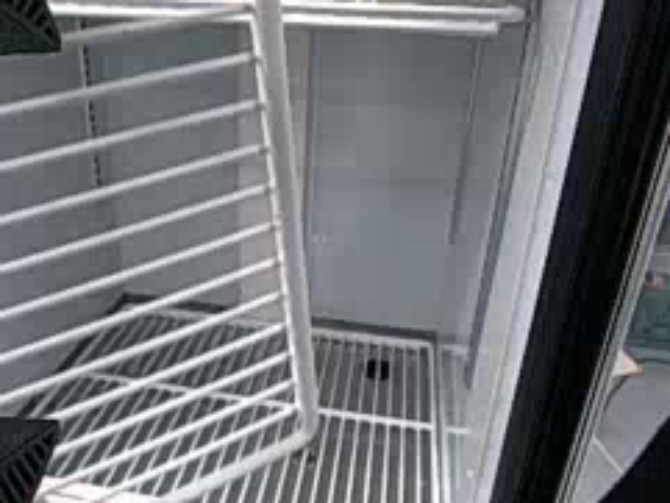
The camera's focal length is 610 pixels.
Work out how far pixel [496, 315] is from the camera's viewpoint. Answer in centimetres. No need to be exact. 41 cm
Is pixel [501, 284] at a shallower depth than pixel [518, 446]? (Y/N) N
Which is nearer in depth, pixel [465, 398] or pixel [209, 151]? Pixel [465, 398]
